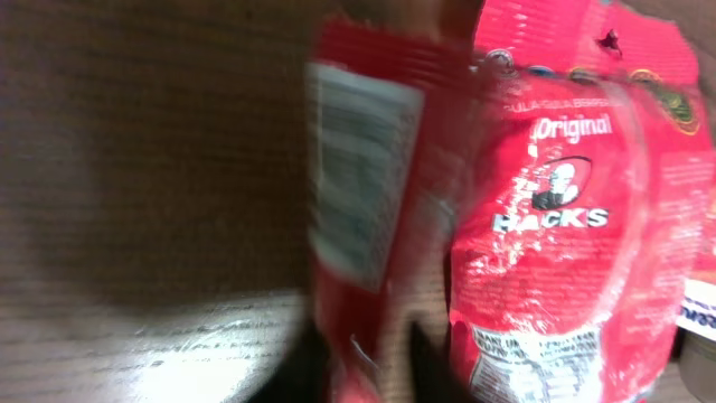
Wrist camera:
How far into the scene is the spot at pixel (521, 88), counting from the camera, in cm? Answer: Its depth is about 9.4 cm.
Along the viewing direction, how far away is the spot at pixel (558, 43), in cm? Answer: Around 10.2 cm.
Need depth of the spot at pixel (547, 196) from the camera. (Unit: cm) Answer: Close to 10.1 cm.
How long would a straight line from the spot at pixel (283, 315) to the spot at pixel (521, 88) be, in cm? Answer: roughly 9.1 cm
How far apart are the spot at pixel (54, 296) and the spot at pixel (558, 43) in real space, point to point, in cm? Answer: About 14.6 cm apart.
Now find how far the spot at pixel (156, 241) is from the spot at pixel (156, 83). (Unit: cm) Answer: Roughly 3.8 cm.
